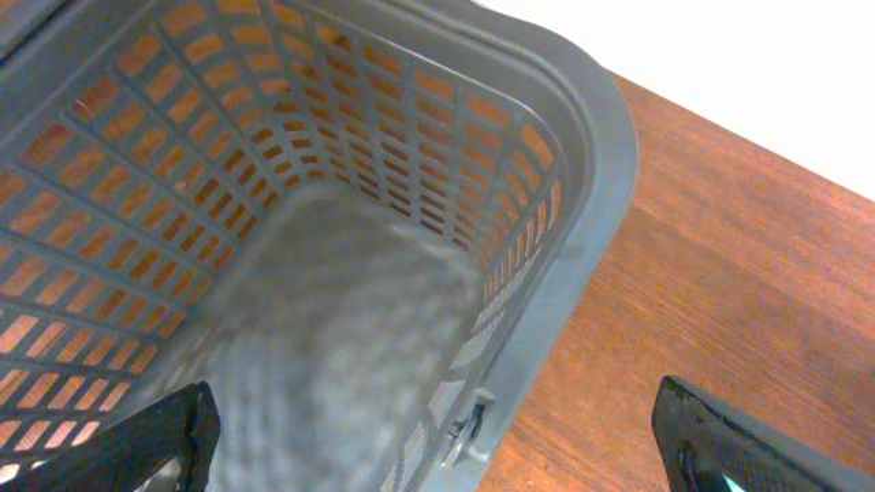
Tell me the sideways distance I'd have to cover to line up with the grey basket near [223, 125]. Give it in inches. Count right as positive.
-6.8
For the gripper to line up with the grey basket, what vertical move in the tool frame is needed (inches)? Count up as positive.
0.2
How far away from the viewer does the grey basket sit (inches)?
13.8
